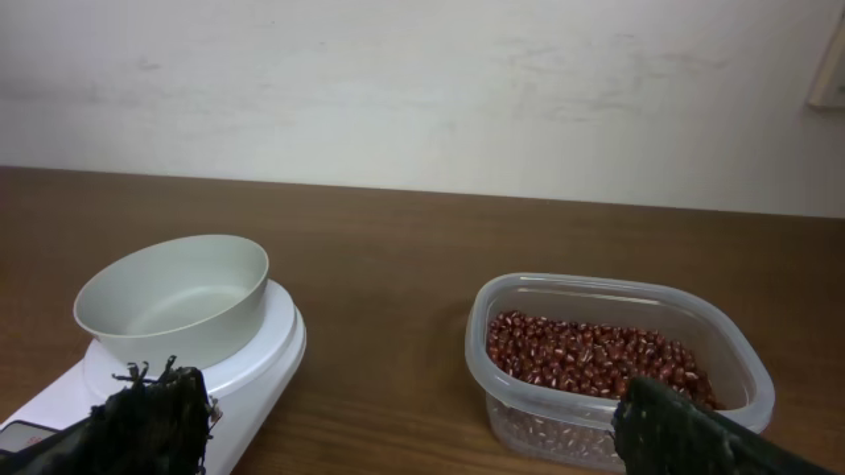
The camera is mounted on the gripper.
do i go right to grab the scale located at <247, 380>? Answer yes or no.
no
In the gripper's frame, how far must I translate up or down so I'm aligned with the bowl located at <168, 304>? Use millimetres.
For the arm to point straight at the bowl located at <168, 304>, its up/down shift in the end effector's frame is 115 millimetres down.
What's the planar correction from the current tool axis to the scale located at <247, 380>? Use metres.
The alignment correction needed for the scale located at <247, 380> in the gripper frame is 0.113 metres to the left and 0.131 metres down.
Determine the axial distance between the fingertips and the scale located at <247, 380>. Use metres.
The scale located at <247, 380> is 0.143 metres ahead.
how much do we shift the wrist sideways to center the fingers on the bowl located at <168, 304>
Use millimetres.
For the bowl located at <168, 304>: 197 millimetres to the left.
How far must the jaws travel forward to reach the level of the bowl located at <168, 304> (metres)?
0.208 metres more.
